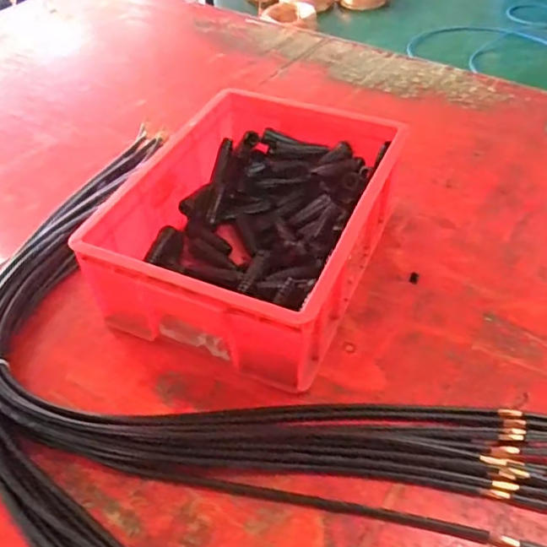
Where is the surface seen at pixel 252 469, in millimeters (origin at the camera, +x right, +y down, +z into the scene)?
(-22, 211, 610)

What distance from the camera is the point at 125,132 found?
105.1 centimetres

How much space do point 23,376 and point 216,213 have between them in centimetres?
35.2

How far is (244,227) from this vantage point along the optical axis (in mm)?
856

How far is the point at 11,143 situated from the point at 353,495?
0.831 m

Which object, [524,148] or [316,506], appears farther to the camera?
[524,148]

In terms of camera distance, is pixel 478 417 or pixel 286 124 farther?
pixel 286 124

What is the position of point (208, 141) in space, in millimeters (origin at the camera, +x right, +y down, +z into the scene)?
(-97, -197, 847)

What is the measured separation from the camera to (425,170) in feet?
3.283

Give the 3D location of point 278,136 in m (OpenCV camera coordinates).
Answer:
(0.007, -0.205, 0.848)

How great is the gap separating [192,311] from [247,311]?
6.6cm

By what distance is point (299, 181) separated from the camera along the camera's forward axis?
2.799 feet

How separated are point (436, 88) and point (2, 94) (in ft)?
2.868

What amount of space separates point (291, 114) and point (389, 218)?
22.1 centimetres

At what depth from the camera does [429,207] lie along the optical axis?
0.915m

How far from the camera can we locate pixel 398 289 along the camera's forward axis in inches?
31.13

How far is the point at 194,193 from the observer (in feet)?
2.799

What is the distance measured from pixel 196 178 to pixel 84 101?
0.404 meters

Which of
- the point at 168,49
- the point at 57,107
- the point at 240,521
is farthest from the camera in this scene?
the point at 168,49

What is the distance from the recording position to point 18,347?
697 mm

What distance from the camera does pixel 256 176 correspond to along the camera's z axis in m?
0.844

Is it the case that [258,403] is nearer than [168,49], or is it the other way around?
[258,403]

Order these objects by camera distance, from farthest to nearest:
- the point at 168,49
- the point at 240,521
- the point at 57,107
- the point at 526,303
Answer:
1. the point at 168,49
2. the point at 57,107
3. the point at 526,303
4. the point at 240,521
